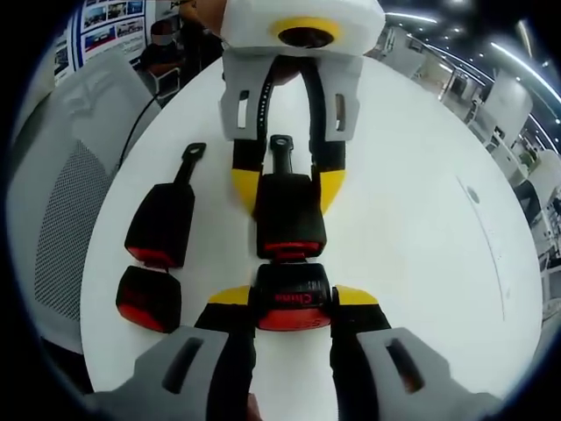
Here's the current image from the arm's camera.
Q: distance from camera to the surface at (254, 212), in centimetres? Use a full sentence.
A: The camera is separated from the surface at (254, 212) by 15.4 cm.
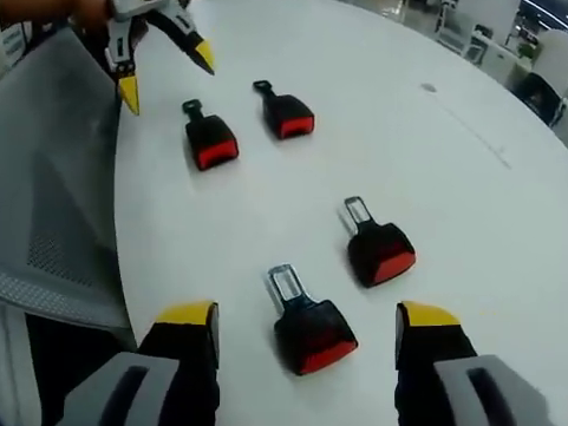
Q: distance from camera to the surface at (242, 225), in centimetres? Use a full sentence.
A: The camera is separated from the surface at (242, 225) by 23.9 cm.
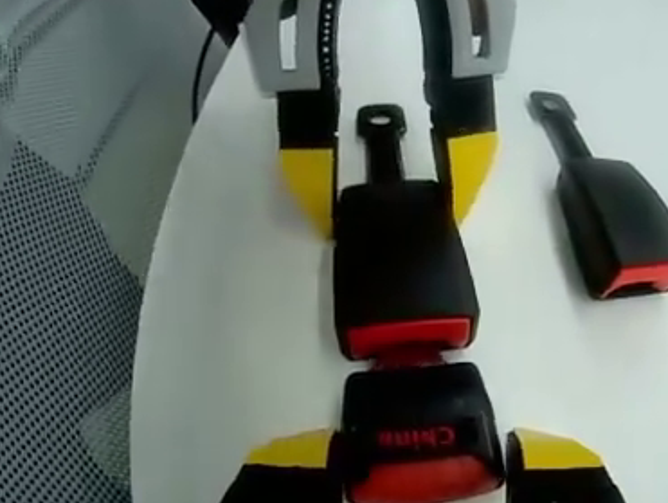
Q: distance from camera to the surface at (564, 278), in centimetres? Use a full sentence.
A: The camera is separated from the surface at (564, 278) by 15.4 cm.
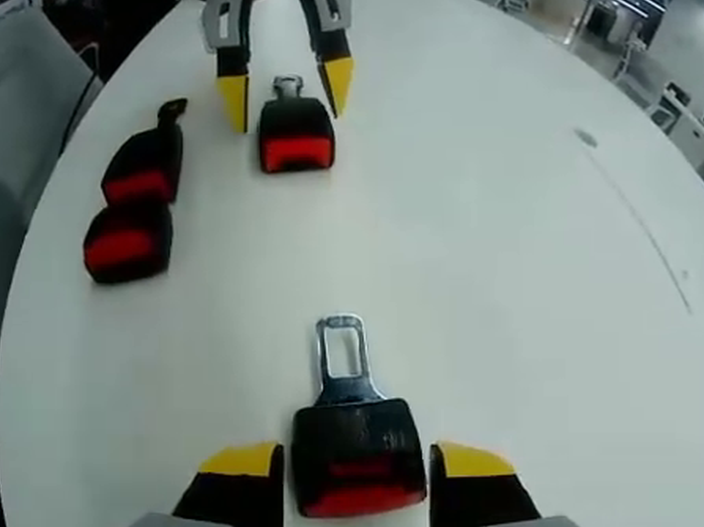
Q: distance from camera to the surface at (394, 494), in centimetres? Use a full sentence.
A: The camera is separated from the surface at (394, 494) by 9.9 cm.
